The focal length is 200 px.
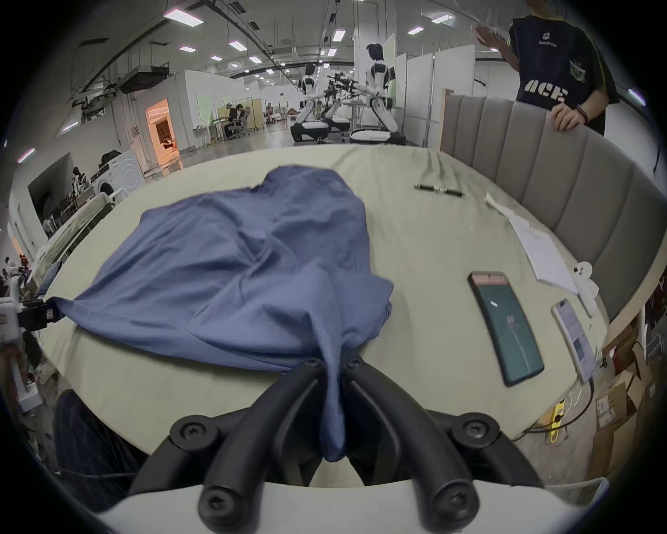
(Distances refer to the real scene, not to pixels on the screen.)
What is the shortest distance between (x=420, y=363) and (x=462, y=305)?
10.0 centimetres

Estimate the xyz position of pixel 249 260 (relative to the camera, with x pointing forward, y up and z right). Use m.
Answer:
(0.255, 0.010, -0.114)

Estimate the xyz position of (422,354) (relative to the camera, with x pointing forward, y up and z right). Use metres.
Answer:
(0.177, -0.089, 0.092)

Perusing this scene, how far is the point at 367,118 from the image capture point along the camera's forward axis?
13.860 ft

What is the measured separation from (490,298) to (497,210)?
34.6 cm

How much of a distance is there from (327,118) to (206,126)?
14.914 ft

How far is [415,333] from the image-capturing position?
194mm

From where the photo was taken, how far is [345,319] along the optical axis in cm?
16.4

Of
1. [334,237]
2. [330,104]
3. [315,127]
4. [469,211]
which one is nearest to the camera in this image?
[334,237]

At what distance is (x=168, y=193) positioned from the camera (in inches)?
21.89

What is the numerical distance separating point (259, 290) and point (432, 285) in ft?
0.704

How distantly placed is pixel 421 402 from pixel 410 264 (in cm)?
17.8

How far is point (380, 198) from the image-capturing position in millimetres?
404

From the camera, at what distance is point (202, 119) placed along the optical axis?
4601mm

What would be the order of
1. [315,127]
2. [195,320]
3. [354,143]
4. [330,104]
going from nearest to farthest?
[195,320]
[354,143]
[315,127]
[330,104]

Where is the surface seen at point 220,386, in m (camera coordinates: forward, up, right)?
(0.151, -0.117, -0.111)

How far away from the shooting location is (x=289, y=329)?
0.150 metres

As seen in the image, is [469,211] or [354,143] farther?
[354,143]

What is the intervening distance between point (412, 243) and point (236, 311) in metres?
0.264

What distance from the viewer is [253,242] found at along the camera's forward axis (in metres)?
0.272

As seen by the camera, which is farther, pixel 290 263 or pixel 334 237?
pixel 334 237

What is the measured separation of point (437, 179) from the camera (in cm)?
50.9
